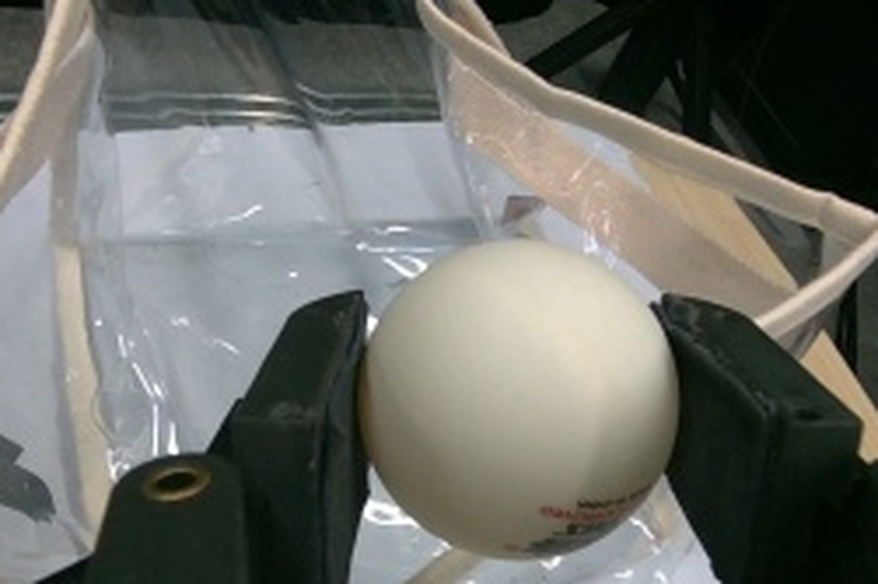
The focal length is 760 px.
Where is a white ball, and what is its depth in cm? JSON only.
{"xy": [519, 372], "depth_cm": 8.3}
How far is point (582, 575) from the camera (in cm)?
33.6
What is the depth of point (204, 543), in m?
0.061
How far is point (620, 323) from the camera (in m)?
0.088
